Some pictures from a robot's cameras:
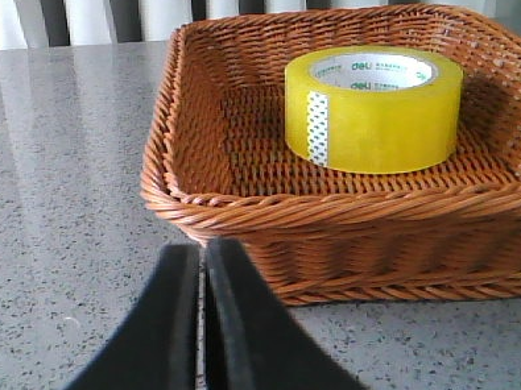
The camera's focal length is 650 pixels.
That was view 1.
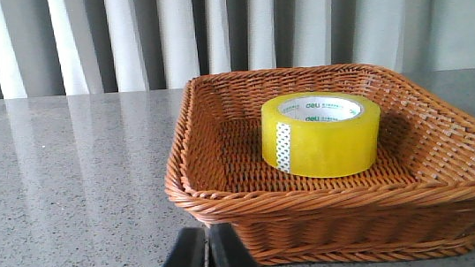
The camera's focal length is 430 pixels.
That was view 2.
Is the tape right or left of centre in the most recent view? right
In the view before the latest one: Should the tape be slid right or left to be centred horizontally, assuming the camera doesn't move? left
